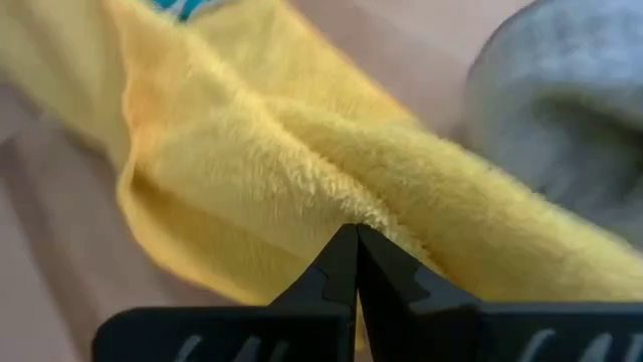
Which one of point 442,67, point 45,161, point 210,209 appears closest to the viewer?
point 210,209

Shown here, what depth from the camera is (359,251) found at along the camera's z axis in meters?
0.09

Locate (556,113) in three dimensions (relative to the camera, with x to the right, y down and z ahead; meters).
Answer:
(0.067, -0.020, 0.094)

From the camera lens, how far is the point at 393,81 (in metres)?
0.17

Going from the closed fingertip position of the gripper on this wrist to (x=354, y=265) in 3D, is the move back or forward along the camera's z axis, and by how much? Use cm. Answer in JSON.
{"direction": "back", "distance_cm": 3.5}

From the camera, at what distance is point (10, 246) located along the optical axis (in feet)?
0.55

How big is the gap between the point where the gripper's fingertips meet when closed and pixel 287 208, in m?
0.03

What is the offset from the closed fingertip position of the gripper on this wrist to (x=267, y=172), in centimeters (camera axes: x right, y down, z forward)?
(-3.1, -2.2, 0.9)

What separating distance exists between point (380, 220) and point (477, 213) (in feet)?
0.09

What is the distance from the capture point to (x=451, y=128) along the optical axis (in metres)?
0.15

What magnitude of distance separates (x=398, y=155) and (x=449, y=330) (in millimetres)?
69

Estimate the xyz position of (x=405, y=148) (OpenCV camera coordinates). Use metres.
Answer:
(0.026, -0.011, 0.105)

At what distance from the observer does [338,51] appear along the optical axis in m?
0.18

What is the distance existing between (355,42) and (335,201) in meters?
0.11

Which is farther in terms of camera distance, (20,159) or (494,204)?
(20,159)

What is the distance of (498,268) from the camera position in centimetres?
9.3

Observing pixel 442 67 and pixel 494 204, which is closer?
pixel 494 204

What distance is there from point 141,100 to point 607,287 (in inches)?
7.48

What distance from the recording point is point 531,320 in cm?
3.4

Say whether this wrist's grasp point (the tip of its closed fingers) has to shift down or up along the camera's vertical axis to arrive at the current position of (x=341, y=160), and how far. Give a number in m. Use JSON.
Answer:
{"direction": "up", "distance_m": 0.026}

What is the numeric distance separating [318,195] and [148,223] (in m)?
0.08

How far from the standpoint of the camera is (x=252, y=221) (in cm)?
12.3

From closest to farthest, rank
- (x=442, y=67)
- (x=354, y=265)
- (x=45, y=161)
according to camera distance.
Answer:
(x=354, y=265), (x=442, y=67), (x=45, y=161)

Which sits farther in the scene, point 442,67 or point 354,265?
point 442,67

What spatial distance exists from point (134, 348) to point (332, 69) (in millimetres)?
147

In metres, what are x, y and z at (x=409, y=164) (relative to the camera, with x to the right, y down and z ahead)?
(0.026, -0.006, 0.103)

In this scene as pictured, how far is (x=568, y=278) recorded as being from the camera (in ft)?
0.27
